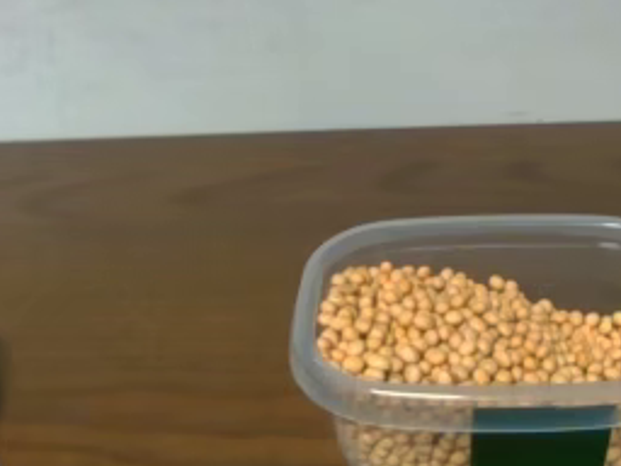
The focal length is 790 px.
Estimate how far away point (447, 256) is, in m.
0.33
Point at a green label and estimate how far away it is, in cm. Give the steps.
Location: (537, 447)
Edge pixels: (471, 464), (602, 464)
Apparent size = 602 - 471 = 131 px
True size ≈ 4.4 cm
Distance from the camera = focal length · true size / apparent size = 790 · 4.4 / 131 = 26.5 cm
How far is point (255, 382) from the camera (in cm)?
36.8
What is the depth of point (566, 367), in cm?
28.0
